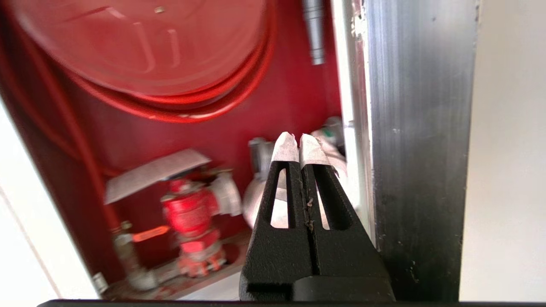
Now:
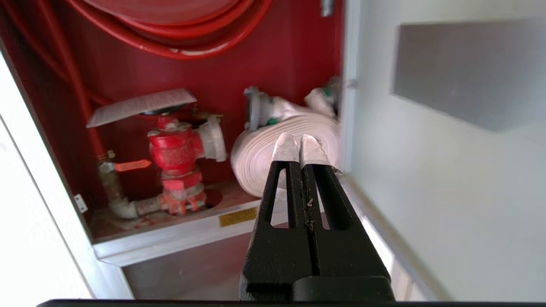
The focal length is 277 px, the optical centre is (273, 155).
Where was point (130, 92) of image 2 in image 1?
[139, 160]
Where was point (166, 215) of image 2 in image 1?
[186, 279]
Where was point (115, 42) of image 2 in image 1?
[123, 114]
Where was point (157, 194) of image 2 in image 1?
[175, 258]
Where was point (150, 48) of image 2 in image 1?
[162, 118]
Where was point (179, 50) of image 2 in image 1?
[188, 115]
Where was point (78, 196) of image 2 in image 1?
[99, 275]
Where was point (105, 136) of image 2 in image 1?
[119, 207]
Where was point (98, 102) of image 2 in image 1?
[110, 174]
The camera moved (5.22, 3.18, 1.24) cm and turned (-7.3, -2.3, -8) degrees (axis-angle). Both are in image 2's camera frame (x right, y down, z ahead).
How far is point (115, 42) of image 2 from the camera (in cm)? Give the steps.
Match in image 1: (123, 114)
Lens distortion: small
With the camera's turn undone = (123, 114) rotated by (7.3, 2.3, 8) degrees = (142, 58)
Shift in x = 142 - 115 = 27 px
Pixels from centre = 142 - 273 = -131 px
Depth = (focal length × move right - pixels from centre × move ahead) / shift = (277 × 5.22 - (-131) × 1.24) / 27 = (1445.94 - (-162.44)) / 27 = 1608.38 / 27 = 59.6 cm
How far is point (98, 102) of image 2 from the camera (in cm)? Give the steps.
Match in image 1: (110, 174)
Lens distortion: small
With the camera's turn undone = (110, 174) rotated by (7.3, 2.3, 8) degrees = (125, 117)
Shift in x = 125 - 98 = 27 px
Pixels from centre = 125 - 273 = -148 px
Depth = (focal length × move right - pixels from centre × move ahead) / shift = (277 × 5.22 - (-148) × 1.24) / 27 = (1445.94 - (-183.52)) / 27 = 1629.46 / 27 = 60.4 cm
